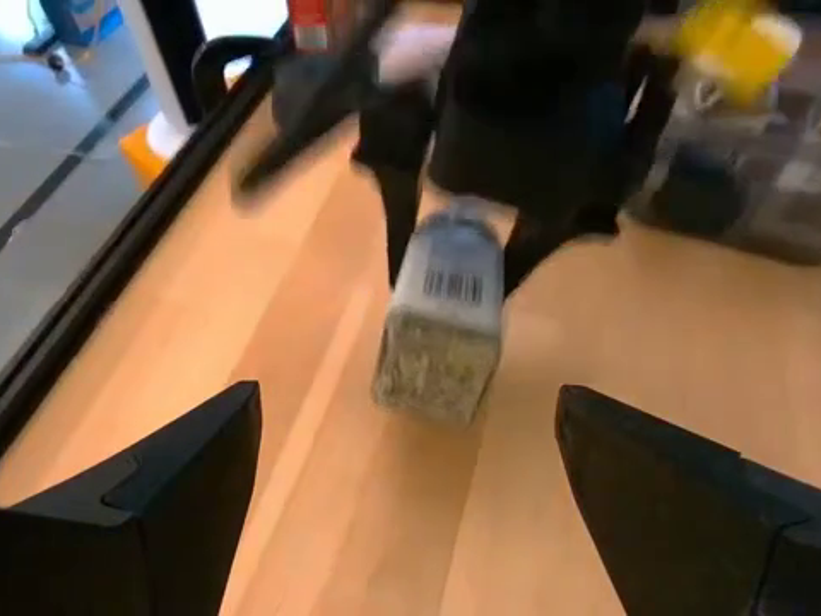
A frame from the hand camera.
5 centimeters forward along the gripper axis — would that still leave it short of the white barcode label?
Answer:
yes
Give me the side offset to the white barcode label, measured from the fingertips. Reply in plain English.
Answer:
To be in line with the white barcode label, the fingertips should slide 3.2 centimeters to the right.
